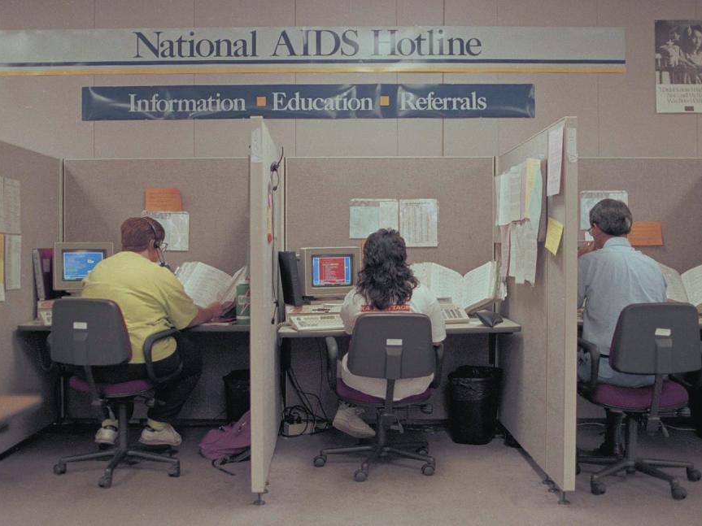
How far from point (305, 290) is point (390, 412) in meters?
0.81

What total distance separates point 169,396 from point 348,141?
1836mm

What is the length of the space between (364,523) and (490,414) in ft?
3.32

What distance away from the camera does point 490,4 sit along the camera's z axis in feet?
11.6

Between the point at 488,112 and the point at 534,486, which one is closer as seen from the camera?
the point at 534,486

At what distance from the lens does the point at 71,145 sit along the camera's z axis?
3.54m

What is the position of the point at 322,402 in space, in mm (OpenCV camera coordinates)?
(-151, 739, 3046)

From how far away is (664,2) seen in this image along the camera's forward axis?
356 cm

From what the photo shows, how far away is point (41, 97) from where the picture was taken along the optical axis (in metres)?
3.55

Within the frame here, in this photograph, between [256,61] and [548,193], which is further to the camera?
[256,61]

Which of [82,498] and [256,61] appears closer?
[82,498]

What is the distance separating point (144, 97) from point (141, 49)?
11.8 inches

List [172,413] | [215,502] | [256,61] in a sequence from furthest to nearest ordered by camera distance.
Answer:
[256,61] > [172,413] > [215,502]

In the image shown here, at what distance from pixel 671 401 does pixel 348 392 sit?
124 centimetres

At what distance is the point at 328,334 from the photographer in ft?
8.13

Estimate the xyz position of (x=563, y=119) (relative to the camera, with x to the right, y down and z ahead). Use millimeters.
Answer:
(780, -526, 2110)

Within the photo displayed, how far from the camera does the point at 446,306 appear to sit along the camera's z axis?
2.76 metres

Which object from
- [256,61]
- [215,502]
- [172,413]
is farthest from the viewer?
[256,61]

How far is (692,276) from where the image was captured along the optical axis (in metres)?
2.91

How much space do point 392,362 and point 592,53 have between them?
2527 millimetres

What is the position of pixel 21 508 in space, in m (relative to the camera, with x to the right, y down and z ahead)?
(-1.22, 0.91, 2.12)

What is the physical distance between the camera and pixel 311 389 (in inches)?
120

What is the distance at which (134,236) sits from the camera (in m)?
2.42
